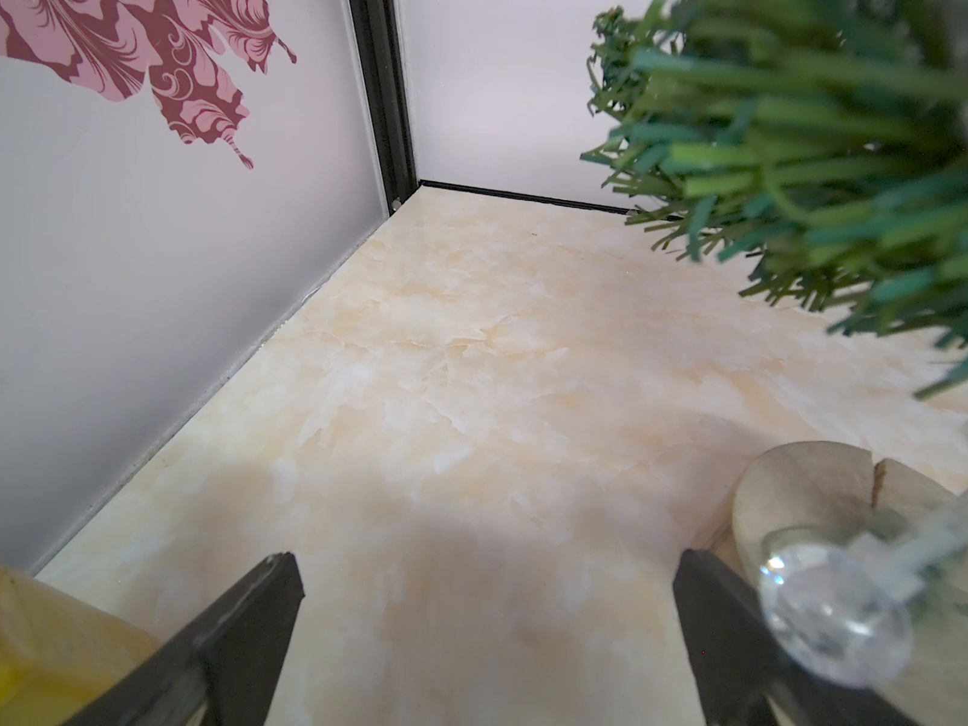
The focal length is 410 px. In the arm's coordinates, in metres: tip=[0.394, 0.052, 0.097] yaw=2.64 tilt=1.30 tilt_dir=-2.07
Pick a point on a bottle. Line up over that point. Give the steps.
Bottle: pixel (0, 651)
Spot straight below the gripper: (486, 672)
Offset right in the image ~ -0.114 m
Offset up in the image ~ -0.011 m (measured in the arm's xy plane; from this camera angle, the point appears above the landing spot)
Image right, in the arm's axes = (cos(yaw), sin(yaw)) = (cos(2.64), sin(2.64)) = (-0.877, 0.481)
Image up, in the arm's axes = (-sin(yaw), cos(yaw)) = (-0.481, -0.877)
Move = offset right * image right + offset up * image up = -0.114 * (-0.877, 0.481) + (-0.011) * (-0.481, -0.877) = (0.105, -0.045) m
Target = tip + move = (0.394, 0.052) + (0.105, -0.045) = (0.499, 0.007) m
Length of the move = sqrt(0.105**2 + (-0.045)**2) = 0.114 m
Lined up before the move (within 0.02 m)? 0.114 >= 0.02, so no
